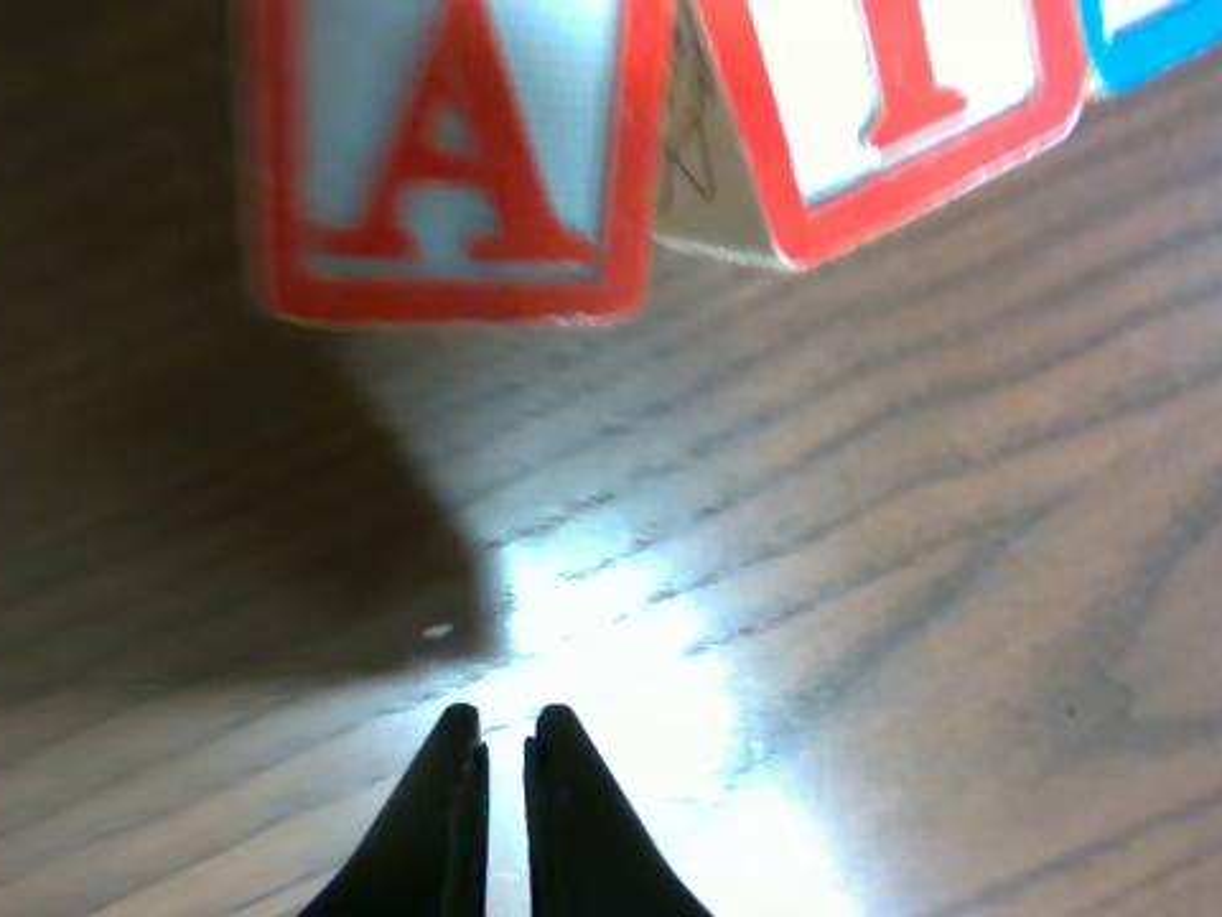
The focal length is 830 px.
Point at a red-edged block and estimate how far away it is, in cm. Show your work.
Pixel: (456, 115)
Endpoints: (255, 161), (658, 161)
Apparent size = 658 - 255 = 403 px
Actual size ~ 2.9 cm
Depth = focal length * actual size / apparent size = 830 * 2.9 / 403 = 6.0 cm
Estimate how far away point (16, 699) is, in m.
0.10
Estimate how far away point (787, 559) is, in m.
0.12
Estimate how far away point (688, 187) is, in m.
0.07
